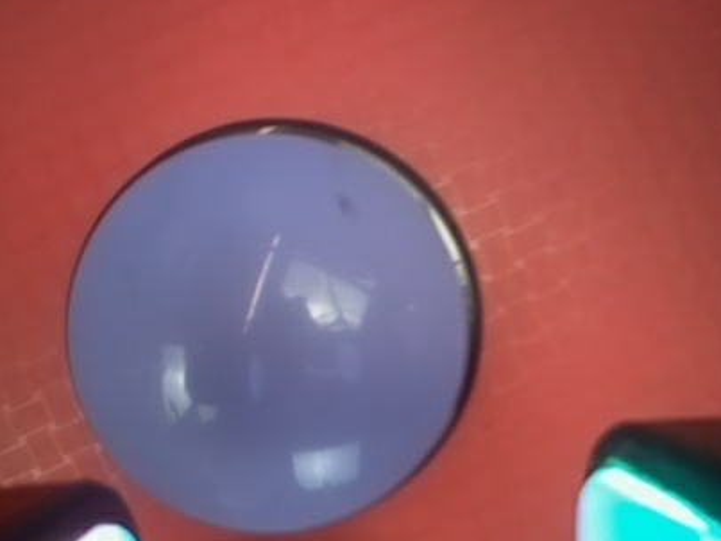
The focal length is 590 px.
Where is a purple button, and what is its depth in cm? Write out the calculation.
Location: (271, 326)
Edges: (271, 126), (271, 532)
Size in pixels = 532 - 126 = 406 px
Actual size ≈ 7.0 cm
Depth = focal length · actual size / size in pixels = 590 · 7.0 / 406 = 10.2 cm
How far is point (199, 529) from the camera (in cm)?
13.4
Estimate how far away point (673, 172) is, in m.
0.138
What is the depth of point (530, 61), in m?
0.134
